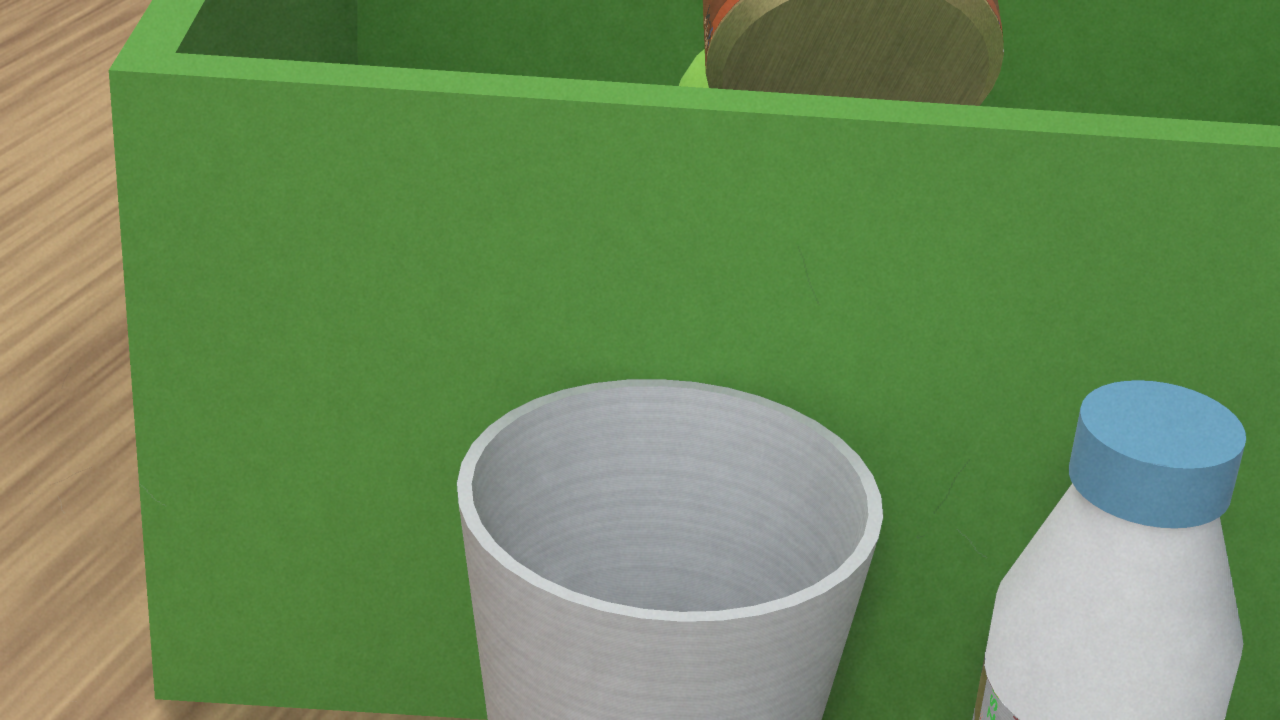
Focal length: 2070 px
Question: Camera distance of the surface at (x=712, y=545)? Answer in millimeters. A rough figure will do.
Answer: 479 millimetres

Question: Which one is more in the foreground, the bottle at pixel (x=1126, y=571) or the surface at (x=165, y=520)?
Answer: the bottle at pixel (x=1126, y=571)

Question: farther from camera: the surface at (x=478, y=229) than the surface at (x=1233, y=95)? Yes or no?
Answer: no

